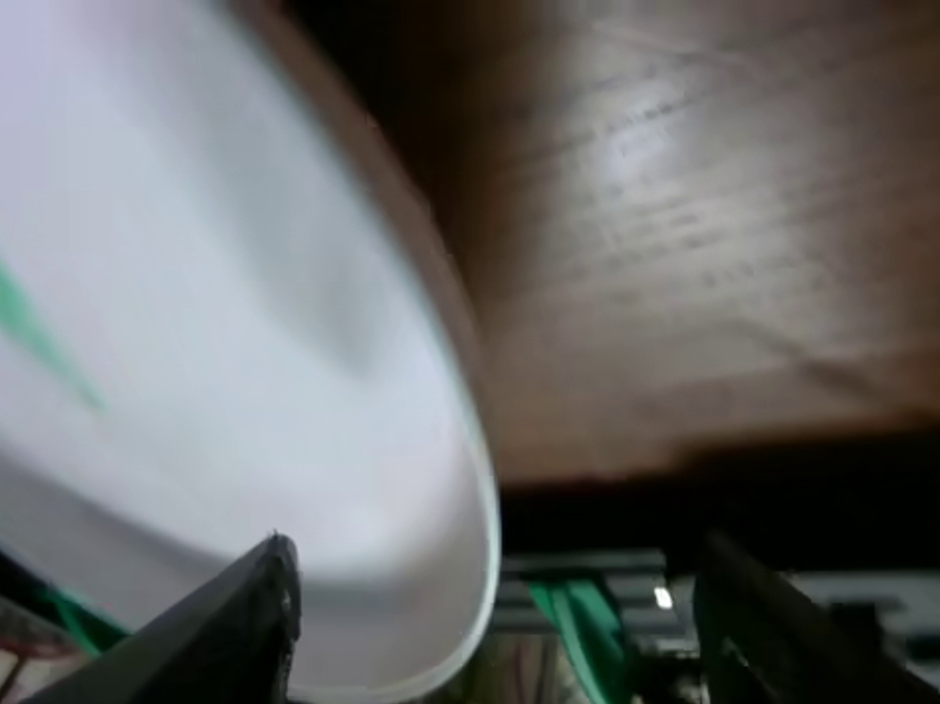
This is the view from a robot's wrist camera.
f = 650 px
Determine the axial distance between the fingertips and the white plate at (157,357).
around 0.079 meters
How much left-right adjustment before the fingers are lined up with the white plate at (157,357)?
left: 0.087 meters
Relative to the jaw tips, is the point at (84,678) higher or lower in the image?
lower
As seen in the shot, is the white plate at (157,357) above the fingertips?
yes
